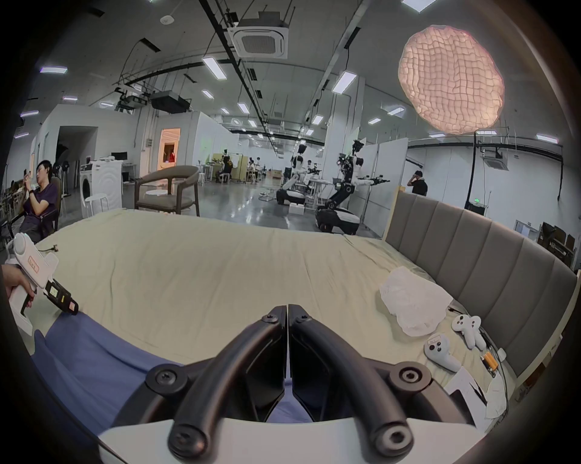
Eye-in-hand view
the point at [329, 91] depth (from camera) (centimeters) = 491
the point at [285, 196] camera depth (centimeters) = 393
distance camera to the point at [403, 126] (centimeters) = 602
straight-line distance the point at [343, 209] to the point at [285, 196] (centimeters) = 156
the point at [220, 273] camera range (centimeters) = 47
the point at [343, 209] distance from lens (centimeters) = 282
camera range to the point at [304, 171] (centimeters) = 378
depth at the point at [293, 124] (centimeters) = 694
